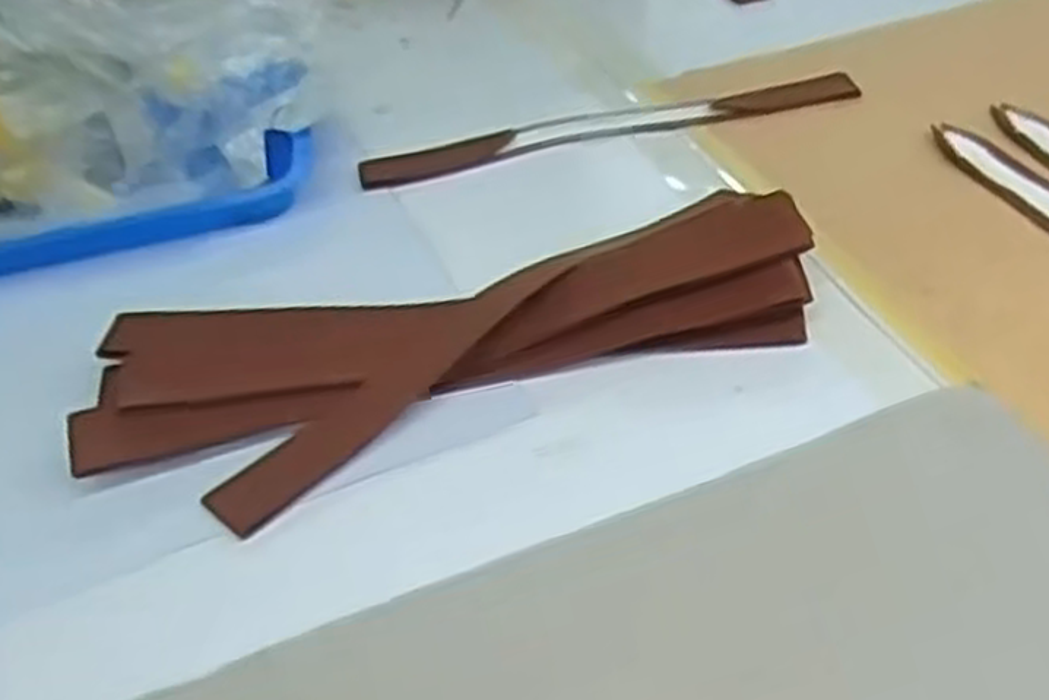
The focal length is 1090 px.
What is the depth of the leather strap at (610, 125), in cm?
77.6
